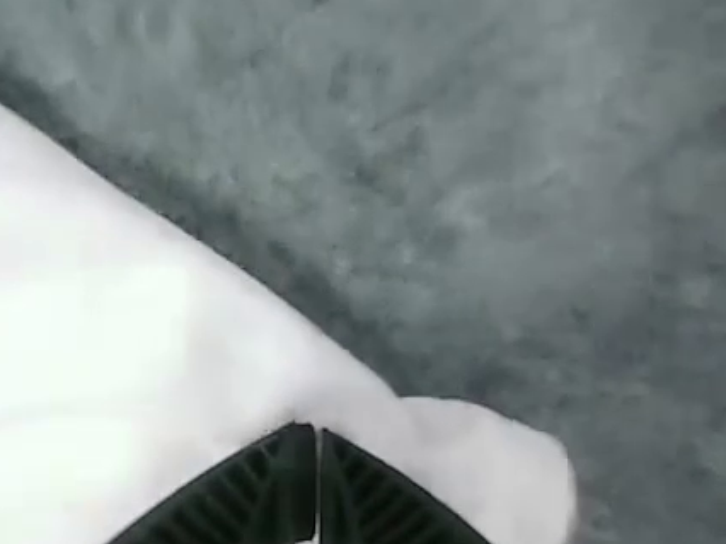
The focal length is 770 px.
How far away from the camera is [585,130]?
13.6cm

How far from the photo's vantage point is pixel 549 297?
0.140m

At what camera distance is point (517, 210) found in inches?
5.37

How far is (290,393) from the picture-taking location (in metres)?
0.127

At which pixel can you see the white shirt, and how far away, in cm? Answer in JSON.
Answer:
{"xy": [7, 389], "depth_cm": 12.2}

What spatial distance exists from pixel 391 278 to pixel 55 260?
5.5 centimetres

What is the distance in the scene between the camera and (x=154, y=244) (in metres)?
0.122

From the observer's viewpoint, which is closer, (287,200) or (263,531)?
(263,531)

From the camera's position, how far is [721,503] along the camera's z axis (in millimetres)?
151

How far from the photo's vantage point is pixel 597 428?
145 mm

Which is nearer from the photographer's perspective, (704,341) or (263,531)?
(263,531)

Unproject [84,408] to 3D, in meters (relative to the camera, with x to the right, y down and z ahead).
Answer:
(-0.045, 0.022, 0.124)

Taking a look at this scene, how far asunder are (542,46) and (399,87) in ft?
0.083

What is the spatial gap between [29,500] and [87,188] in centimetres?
5.2

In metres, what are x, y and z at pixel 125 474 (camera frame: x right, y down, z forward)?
(-0.039, 0.034, 0.126)

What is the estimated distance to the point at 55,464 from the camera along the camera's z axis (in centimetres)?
12.4
